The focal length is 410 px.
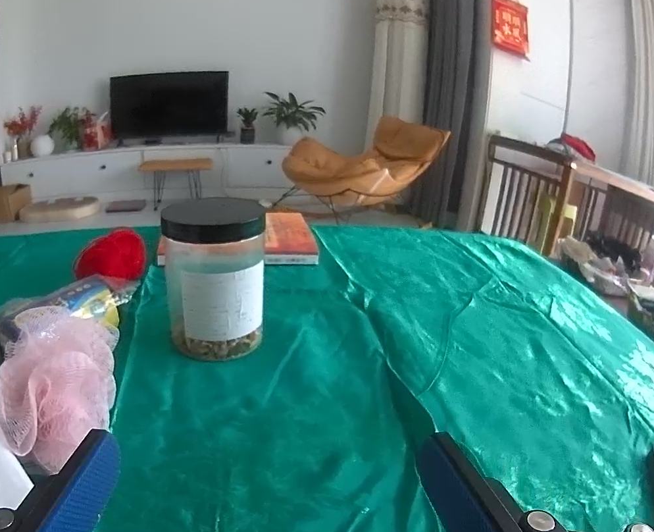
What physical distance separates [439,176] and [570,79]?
1.293 m

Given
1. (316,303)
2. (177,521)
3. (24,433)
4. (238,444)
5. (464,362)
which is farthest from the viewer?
(316,303)

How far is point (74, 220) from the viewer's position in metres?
2.279

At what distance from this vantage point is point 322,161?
7.646 feet

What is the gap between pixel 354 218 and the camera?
252.5 cm

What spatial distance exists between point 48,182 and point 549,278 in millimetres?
3103

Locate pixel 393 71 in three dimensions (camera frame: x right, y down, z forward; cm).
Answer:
(50.2, -136.8, 261.1)

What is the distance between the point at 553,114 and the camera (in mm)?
2382

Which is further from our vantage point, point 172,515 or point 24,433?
point 172,515

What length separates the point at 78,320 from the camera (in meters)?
0.211

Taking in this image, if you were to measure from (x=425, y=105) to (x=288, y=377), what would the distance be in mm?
2788

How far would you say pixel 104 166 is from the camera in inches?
99.95

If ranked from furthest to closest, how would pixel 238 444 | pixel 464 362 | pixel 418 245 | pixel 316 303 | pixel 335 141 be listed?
1. pixel 335 141
2. pixel 418 245
3. pixel 316 303
4. pixel 464 362
5. pixel 238 444

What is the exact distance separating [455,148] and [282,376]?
8.223 ft

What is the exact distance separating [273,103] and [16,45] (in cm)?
210.2

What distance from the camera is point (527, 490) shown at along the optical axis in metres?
0.222

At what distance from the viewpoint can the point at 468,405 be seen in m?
0.302

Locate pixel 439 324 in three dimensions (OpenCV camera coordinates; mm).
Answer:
(121, 59, 420)

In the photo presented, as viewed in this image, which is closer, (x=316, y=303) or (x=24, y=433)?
(x=24, y=433)

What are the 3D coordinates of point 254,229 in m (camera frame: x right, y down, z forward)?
(-0.053, -0.028, 0.298)

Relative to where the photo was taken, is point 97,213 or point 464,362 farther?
point 97,213

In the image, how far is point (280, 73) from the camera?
8.977 feet

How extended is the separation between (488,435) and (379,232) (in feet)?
1.501
